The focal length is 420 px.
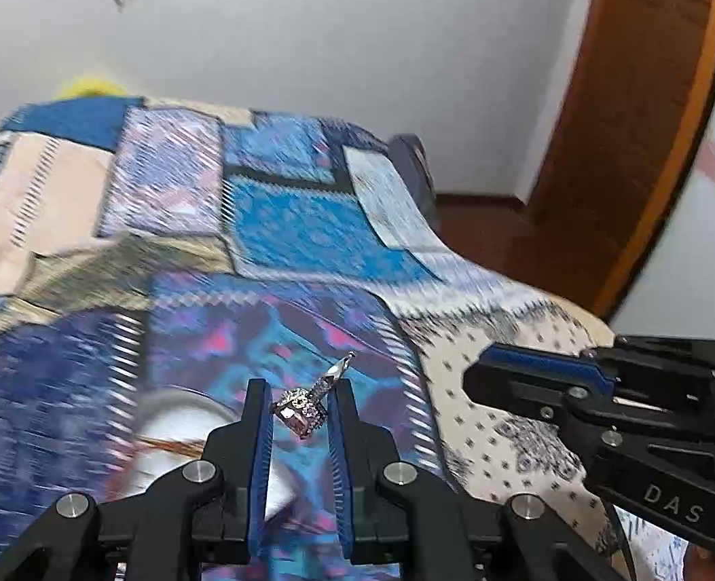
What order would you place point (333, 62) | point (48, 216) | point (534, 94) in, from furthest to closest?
point (534, 94) > point (333, 62) > point (48, 216)

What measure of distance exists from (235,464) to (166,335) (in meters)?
0.220

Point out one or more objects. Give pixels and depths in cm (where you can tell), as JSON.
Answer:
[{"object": "pink square stone", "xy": [302, 409], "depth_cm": 11.9}, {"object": "patchwork bedspread", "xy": [193, 231]}]

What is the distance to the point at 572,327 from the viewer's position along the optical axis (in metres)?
0.394

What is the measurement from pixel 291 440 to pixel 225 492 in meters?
0.186

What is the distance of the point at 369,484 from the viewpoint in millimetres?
78

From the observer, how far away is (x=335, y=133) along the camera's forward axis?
77.0cm

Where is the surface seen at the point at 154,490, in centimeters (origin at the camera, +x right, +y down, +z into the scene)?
(-3.9, 4.0, 6.8)

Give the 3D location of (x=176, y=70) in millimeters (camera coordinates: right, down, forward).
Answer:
(-575, -731, 1140)

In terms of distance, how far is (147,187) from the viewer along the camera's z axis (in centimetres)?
52.6

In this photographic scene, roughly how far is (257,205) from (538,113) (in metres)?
1.941

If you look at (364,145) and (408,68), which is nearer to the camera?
(364,145)

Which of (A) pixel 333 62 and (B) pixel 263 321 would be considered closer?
(B) pixel 263 321

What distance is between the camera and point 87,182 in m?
0.482

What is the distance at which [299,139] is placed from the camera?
2.359ft

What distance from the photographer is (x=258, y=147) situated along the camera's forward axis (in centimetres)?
66.6

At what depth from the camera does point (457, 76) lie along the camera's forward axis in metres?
1.614

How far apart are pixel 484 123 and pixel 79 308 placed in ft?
6.475
